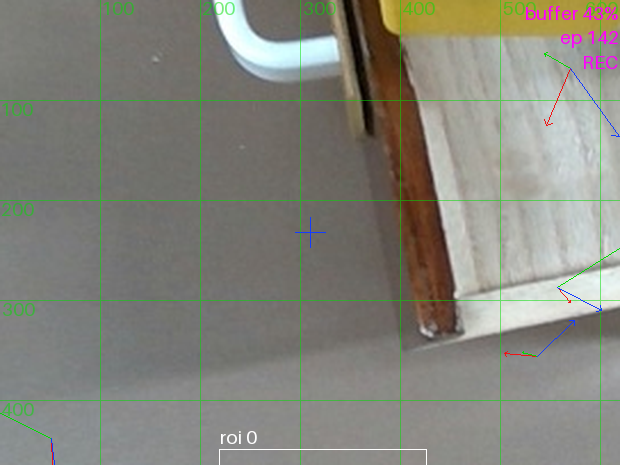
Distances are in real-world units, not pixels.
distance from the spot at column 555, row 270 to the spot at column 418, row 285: 3.6 cm.
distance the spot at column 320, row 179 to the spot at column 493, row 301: 19.7 cm.
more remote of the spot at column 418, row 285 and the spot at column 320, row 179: The spot at column 320, row 179.
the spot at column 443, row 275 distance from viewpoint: 19.6 cm.
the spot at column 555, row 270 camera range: 20.6 cm.
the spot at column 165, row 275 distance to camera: 38.0 cm.
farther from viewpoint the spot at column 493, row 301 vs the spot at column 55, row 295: The spot at column 55, row 295.
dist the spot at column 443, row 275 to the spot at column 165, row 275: 20.4 cm.
